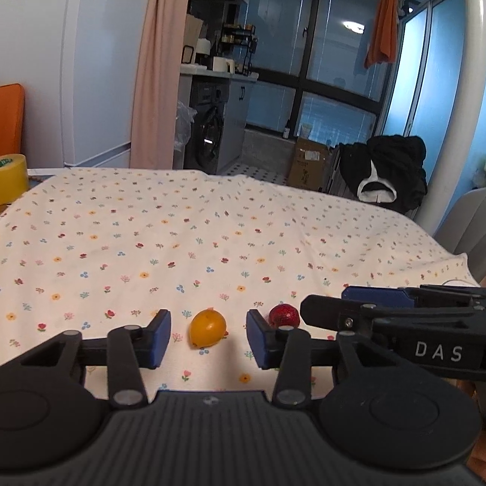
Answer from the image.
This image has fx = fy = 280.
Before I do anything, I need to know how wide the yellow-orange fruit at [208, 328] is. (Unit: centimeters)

About 2.6 cm

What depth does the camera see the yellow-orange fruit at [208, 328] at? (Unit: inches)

About 7.2 in

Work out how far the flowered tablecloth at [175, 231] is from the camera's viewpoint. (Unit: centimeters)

About 30.0 cm

